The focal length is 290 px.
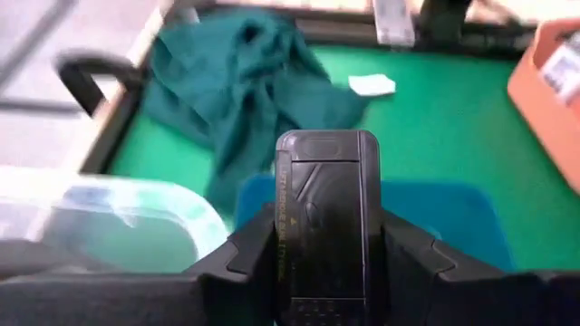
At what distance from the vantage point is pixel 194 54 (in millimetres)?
339

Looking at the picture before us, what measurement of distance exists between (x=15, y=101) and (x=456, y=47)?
6.419 ft

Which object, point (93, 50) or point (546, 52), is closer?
point (546, 52)

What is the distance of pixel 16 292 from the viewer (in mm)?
35

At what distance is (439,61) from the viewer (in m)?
0.408

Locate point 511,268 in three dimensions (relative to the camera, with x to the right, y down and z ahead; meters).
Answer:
(0.142, 0.067, 0.189)

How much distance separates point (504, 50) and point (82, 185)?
19.68 inches

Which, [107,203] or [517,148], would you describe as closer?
[107,203]

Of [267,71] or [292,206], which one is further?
[267,71]

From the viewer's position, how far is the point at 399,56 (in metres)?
0.409

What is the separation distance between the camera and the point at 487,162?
31.8cm

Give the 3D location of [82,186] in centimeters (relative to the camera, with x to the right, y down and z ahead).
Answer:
(-8.7, 0.8, 12.0)

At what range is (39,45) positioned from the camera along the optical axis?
171.2cm

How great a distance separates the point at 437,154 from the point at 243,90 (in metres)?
0.218

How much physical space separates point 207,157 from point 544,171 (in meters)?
0.361

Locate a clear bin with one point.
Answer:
[108, 222]

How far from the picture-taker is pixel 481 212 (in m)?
0.220

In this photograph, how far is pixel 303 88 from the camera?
0.317 m

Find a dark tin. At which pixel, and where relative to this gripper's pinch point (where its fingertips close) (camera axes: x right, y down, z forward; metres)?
[327,217], offset (0.000, -0.004, -0.023)
